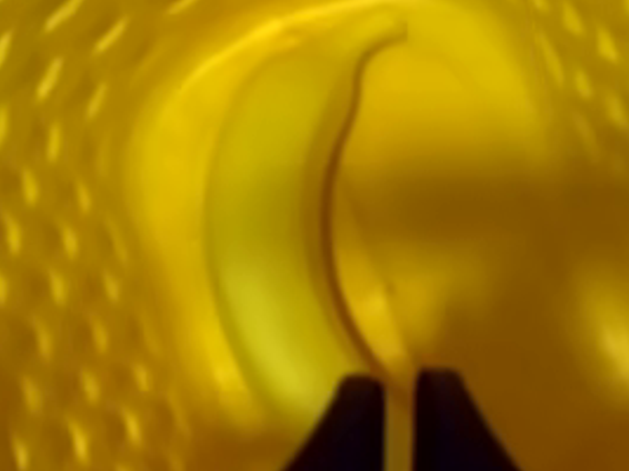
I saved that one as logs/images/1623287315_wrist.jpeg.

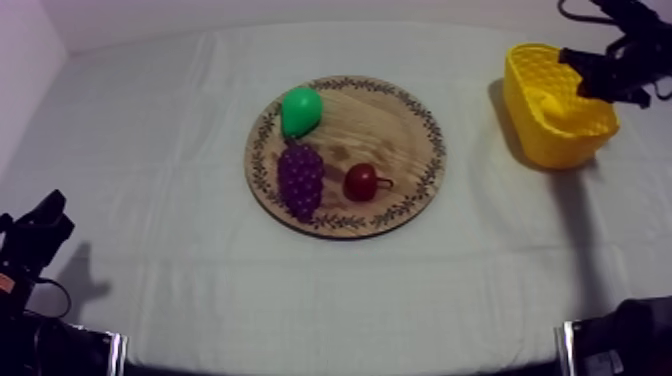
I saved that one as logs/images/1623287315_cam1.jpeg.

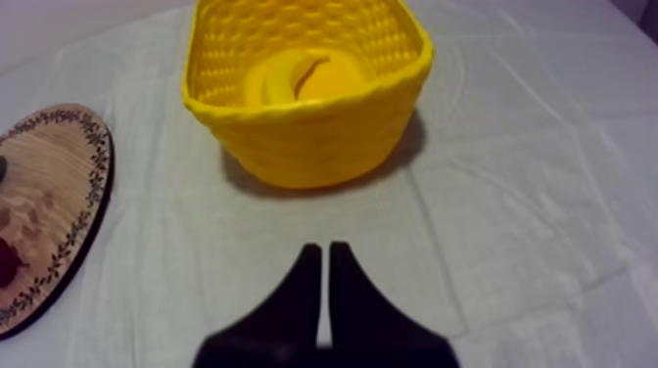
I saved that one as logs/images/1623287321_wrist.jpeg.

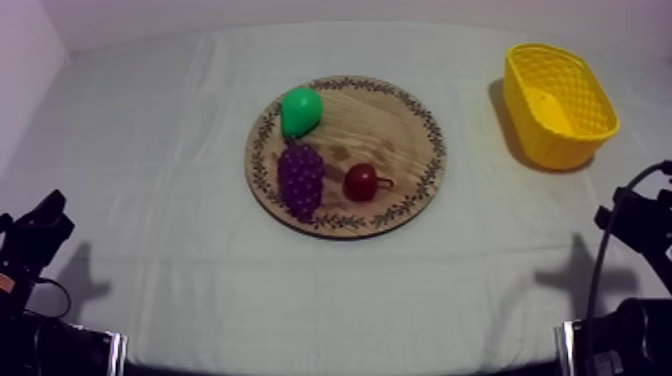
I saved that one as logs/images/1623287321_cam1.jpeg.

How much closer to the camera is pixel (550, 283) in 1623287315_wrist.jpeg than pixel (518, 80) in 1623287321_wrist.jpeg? 5.3 inches
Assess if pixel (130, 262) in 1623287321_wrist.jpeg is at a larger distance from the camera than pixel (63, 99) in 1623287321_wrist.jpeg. Nope
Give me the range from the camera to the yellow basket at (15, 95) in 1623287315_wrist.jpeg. About 9.4 inches
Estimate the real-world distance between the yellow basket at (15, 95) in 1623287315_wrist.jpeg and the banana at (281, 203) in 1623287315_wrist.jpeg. About 3.4 inches
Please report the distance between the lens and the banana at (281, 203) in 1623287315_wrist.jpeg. About 10.8 inches
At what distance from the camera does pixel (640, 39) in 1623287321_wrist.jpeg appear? About 18.6 inches
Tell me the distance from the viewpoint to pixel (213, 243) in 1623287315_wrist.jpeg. About 10.9 inches
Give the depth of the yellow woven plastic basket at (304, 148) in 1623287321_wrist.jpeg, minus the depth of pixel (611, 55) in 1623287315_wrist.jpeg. 1.4 inches
